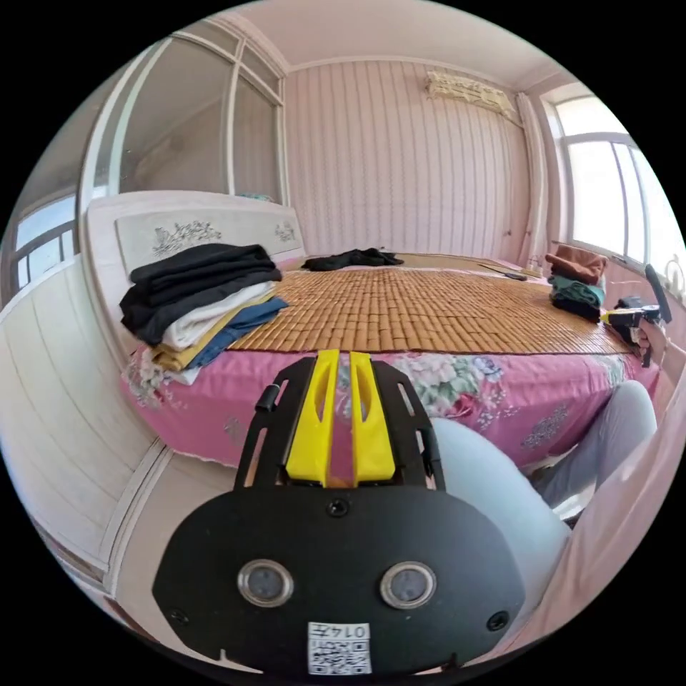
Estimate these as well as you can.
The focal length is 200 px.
**Question:** Find the distance between point column 458, row 345 and the camera.
**Answer:** 17.6 inches

**Question:** What is the distance between the camera and point column 319, row 286?
**Answer:** 39.5 inches

**Question:** Point column 499, row 290 vs point column 483, row 278, which is nearer the lens?
**Answer:** Point column 499, row 290

**Question:** Give the 3D distance separating point column 376, row 281 and point column 499, row 290.
**Answer:** 28.1 inches

**Question:** Estimate how far from the lens point column 376, row 281 is.
**Answer:** 41.1 inches

**Question:** Tell me how far into the scene point column 384, row 285 sits, measured from the camera.
**Answer:** 37.6 inches

